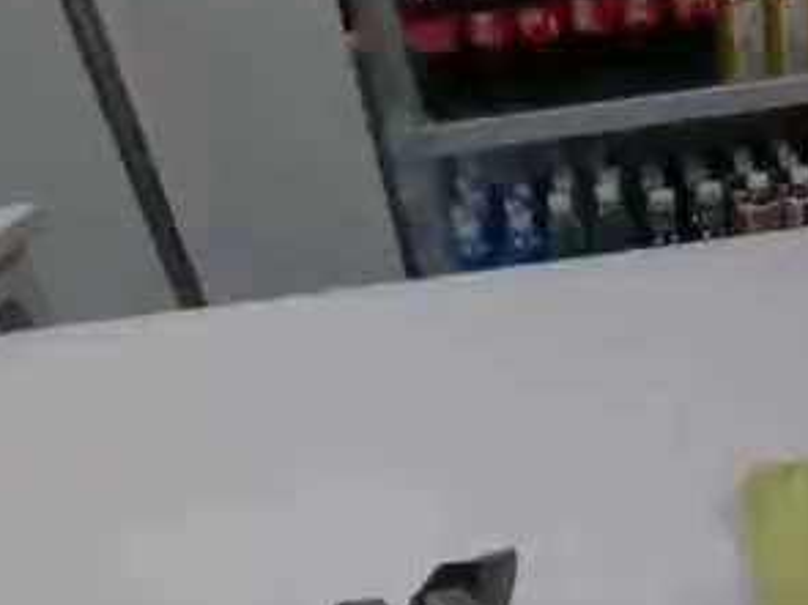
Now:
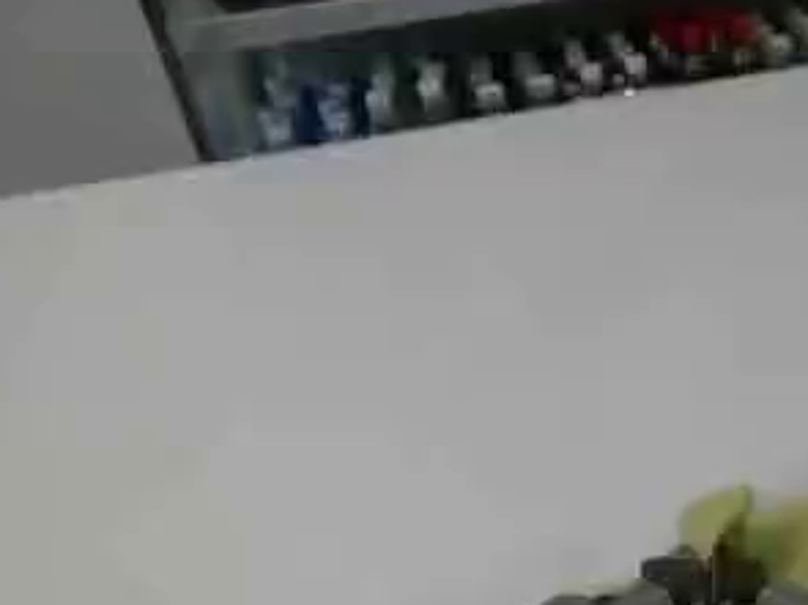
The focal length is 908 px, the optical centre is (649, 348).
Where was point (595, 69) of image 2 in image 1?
[762, 178]
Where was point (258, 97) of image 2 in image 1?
[451, 194]
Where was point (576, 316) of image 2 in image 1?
[764, 443]
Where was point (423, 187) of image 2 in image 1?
[621, 308]
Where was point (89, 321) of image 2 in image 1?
[340, 416]
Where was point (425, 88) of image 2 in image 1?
[602, 192]
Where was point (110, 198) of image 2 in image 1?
[352, 302]
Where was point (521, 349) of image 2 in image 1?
[715, 471]
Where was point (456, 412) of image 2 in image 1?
[657, 527]
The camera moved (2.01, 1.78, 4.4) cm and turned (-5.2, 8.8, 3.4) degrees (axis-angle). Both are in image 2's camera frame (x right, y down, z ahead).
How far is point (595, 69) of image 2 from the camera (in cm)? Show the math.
Same point in image 1: (762, 178)
Lens distortion: small
With the camera's turn undone = (762, 178) rotated by (5.2, -8.8, -3.4) degrees = (610, 90)
Shift in y = 90 - 69 = 21 px
Pixels from centre = 90 - 348 = -258 px
Depth = (focal length × move down - pixels from centre × move ahead) / shift = (908 × 1.78 - (-258) × 4.4) / 21 = (1616.24 - (-1135.2)) / 21 = 2751.44 / 21 = 131.0 cm
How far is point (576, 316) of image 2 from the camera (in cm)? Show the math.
Same point in image 1: (764, 443)
Lens distortion: small
With the camera's turn undone = (764, 443) rotated by (5.2, -8.8, -3.4) degrees = (627, 357)
Shift in x = 627 - 576 = 51 px
Pixels from centre = 627 - 649 = -22 px
Depth = (focal length × move right - pixels from centre × move ahead) / shift = (908 × 2.01 - (-22) × 4.4) / 51 = (1825.08 - (-96.8)) / 51 = 1921.88 / 51 = 37.7 cm
